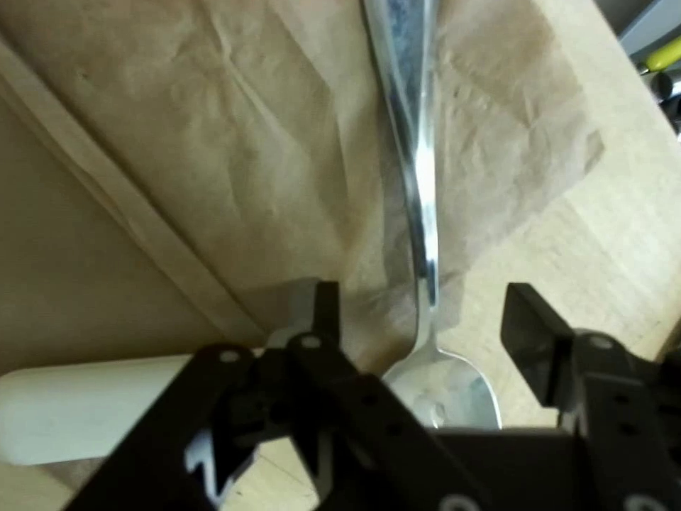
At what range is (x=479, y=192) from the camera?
0.173 m

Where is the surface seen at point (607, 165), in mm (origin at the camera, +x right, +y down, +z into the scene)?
(93, -32, 184)

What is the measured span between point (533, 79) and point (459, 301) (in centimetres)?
7.6

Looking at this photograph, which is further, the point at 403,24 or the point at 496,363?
the point at 496,363

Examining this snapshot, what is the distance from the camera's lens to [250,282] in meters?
0.164

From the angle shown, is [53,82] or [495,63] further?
[495,63]

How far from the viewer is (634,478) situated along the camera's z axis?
75mm

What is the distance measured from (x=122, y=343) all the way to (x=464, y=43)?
0.457 ft

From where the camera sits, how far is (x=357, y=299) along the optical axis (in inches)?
6.84

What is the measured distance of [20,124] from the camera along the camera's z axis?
137 mm

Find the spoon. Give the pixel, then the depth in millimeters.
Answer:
(425, 234), 170 millimeters

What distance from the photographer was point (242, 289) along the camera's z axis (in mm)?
164

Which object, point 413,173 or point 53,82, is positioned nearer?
point 53,82

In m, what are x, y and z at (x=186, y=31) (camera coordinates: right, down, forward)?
(-0.042, -0.061, 0.140)

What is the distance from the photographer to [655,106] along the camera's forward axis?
0.183 meters

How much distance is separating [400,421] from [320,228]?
8.5cm

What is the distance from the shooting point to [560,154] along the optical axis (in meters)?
0.176
